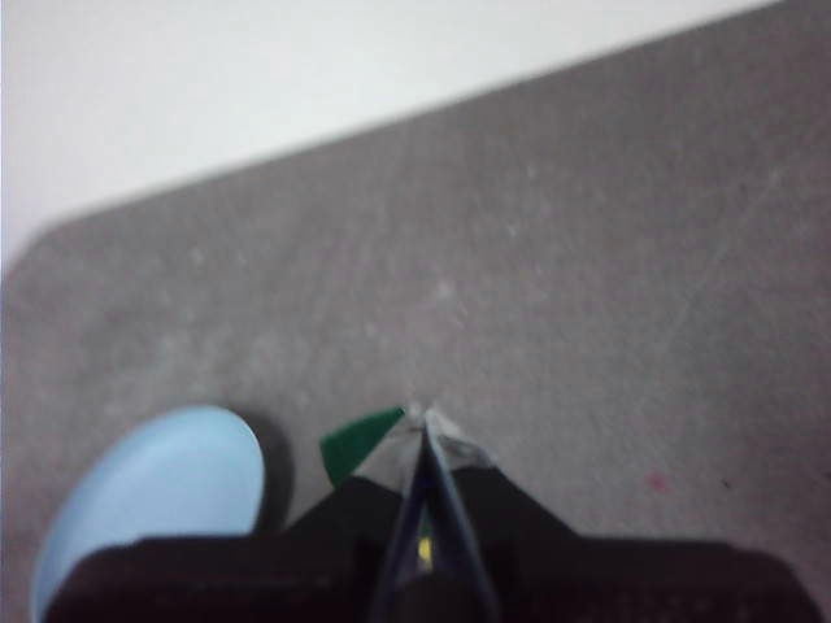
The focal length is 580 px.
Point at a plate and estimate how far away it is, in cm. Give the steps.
Position in the image: (169, 486)
Endpoints: (44, 542), (261, 451)
Size in the image = √((261 - 44)² + (542 - 451)²) = 235 px
Actual size ≈ 19.8 cm
Distance from the camera = focal length × actual size / size in the image = 580 × 19.8 / 235 = 48.9 cm
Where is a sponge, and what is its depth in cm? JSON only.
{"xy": [359, 445], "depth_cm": 42.9}
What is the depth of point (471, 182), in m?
0.610
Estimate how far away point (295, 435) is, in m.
0.481
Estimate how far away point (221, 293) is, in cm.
65.4
